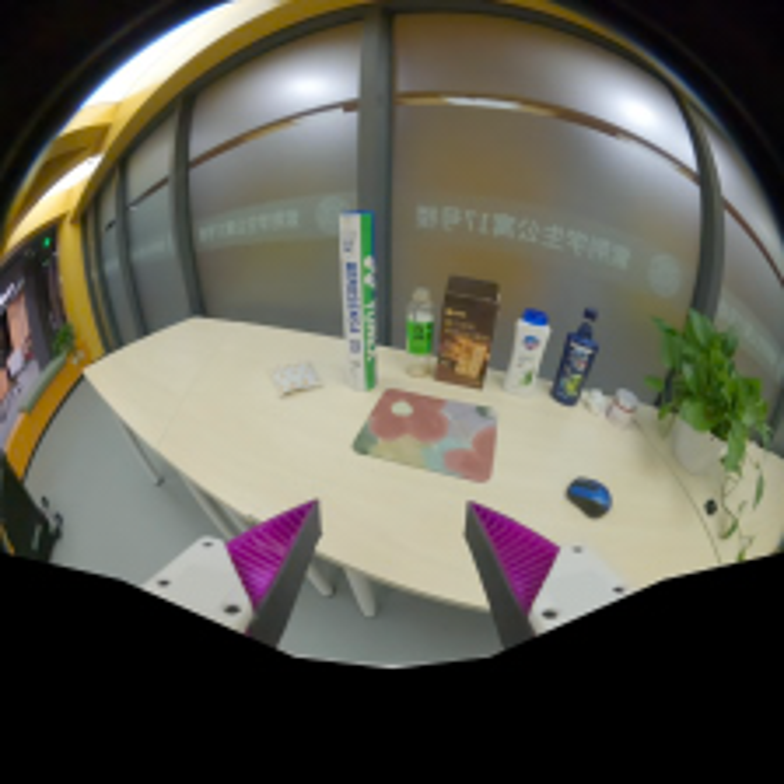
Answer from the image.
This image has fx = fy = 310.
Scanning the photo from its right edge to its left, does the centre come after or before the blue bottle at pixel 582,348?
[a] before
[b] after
[b]
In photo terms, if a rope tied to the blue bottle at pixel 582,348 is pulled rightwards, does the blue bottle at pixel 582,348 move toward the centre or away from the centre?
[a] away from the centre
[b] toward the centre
[a]
